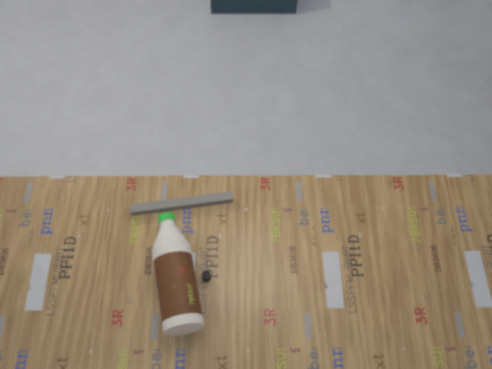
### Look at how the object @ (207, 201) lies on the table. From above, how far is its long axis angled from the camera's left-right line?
9°

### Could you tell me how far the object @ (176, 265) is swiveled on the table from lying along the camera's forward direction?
14°

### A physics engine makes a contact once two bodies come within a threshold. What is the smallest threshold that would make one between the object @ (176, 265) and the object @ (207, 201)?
1.0 in

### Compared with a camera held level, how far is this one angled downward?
61°

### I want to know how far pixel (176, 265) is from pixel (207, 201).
6.1 in

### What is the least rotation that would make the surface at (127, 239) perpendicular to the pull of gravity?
0°

